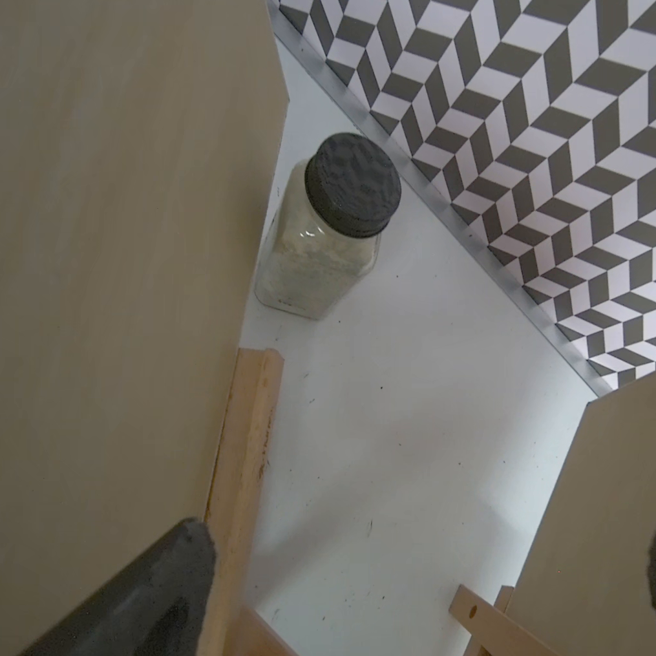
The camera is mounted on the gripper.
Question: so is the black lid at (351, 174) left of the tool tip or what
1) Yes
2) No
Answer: 1)

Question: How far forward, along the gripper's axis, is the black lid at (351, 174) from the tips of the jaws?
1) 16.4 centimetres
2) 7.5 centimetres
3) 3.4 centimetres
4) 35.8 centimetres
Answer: 1)

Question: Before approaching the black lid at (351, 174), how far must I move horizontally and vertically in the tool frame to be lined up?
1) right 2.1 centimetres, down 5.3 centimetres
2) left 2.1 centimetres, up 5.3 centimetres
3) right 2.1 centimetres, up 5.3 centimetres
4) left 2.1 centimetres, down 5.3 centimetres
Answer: 2)

